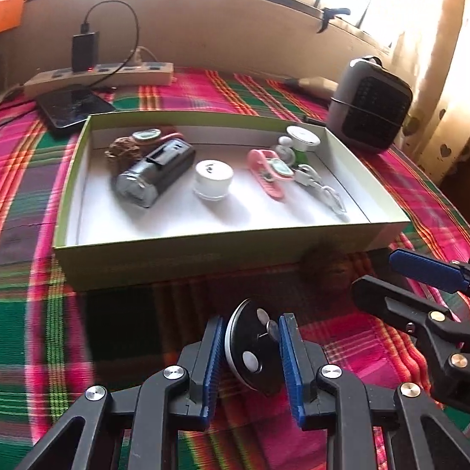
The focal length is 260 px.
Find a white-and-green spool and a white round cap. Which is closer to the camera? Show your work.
White-and-green spool: pixel (303, 143), depth ≈ 23.0 cm
White round cap: pixel (213, 178), depth ≈ 17.3 cm
Comparison: 17.3 < 23.0
Closer to the camera: white round cap
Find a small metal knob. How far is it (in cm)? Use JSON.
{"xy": [253, 358], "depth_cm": 10.6}
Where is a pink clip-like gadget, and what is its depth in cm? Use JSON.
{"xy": [268, 173], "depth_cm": 21.3}
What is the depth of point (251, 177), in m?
0.219
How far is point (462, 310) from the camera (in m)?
0.196
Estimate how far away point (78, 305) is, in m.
0.114
